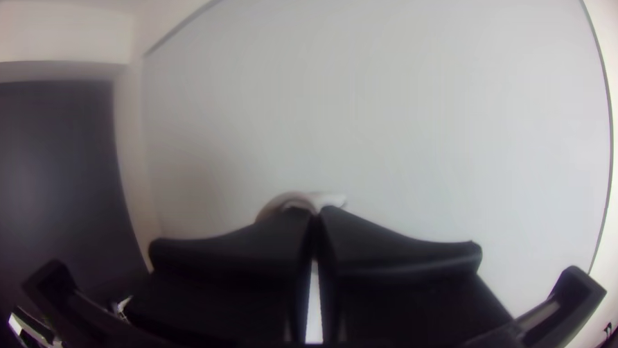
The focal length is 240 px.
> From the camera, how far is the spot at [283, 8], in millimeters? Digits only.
572
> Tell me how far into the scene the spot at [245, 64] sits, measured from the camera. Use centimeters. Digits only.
66.3
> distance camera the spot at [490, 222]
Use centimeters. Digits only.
45.4
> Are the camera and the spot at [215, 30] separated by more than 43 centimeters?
yes
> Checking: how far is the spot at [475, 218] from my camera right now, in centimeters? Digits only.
47.0
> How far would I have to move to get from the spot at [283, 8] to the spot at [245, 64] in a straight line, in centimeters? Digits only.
20.8
